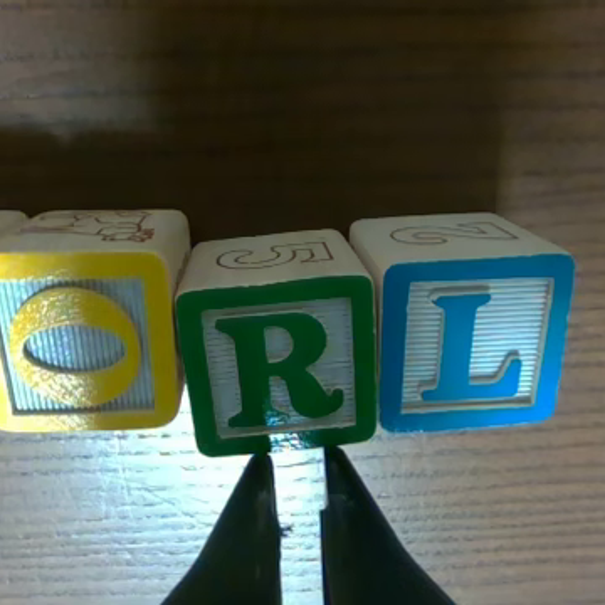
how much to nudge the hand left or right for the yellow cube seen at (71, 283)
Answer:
That's 3.0 cm left.
